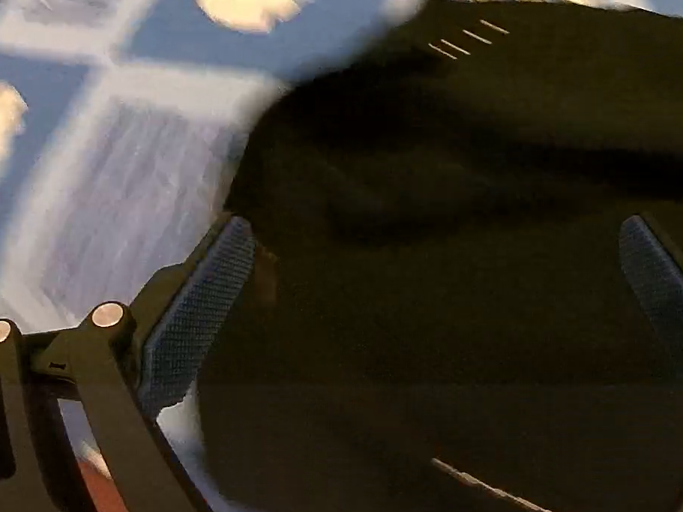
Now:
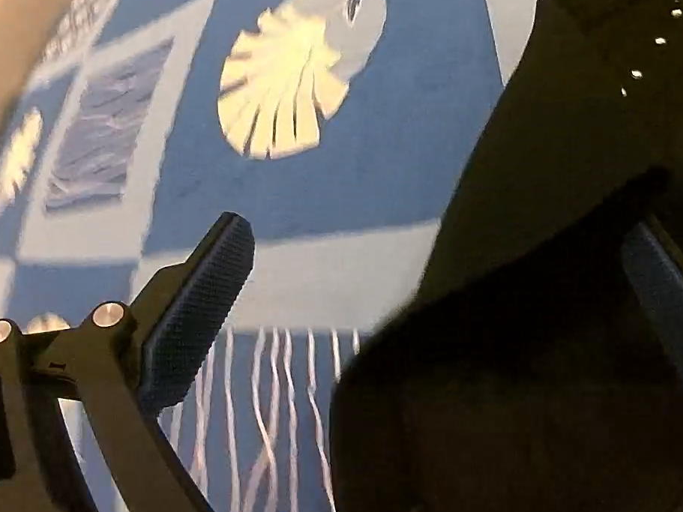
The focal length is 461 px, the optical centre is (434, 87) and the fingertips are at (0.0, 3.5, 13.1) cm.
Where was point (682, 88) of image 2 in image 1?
[468, 55]
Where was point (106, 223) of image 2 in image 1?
[84, 37]
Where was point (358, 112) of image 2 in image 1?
[301, 22]
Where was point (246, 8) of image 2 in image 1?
out of view
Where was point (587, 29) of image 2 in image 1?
[436, 17]
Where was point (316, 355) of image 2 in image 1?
[219, 140]
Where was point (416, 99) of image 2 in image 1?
[337, 26]
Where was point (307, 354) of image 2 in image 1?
[214, 138]
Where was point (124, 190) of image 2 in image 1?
[107, 19]
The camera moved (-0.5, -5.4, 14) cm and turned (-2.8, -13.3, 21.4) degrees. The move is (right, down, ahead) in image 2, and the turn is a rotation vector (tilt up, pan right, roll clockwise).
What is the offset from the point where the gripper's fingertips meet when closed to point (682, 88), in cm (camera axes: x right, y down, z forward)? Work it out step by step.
Match in image 1: (468, 55)
Lens distortion: too large to triangulate
Depth by eye ≈ 15.6 cm
Right of the camera ≈ 9.4 cm
Down from the camera ≈ 0.0 cm
Offset = (right, down, depth) - fingertips = (9.4, 0.0, 15.6) - (0.0, 3.5, 13.1) = (9.4, -3.5, 2.5) cm
Would the fingertips close on that exact spot? no
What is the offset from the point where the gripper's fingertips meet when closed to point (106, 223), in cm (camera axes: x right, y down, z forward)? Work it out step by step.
Match in image 1: (84, 37)
Lens distortion: too large to triangulate
Depth by eye ≈ 24.9 cm
Right of the camera ≈ -22.7 cm
Down from the camera ≈ 9.5 cm
Offset = (right, down, depth) - fingertips = (-22.7, 9.5, 24.9) - (0.0, 3.5, 13.1) = (-22.7, 6.0, 11.8) cm
Would the fingertips close on that exact spot? no
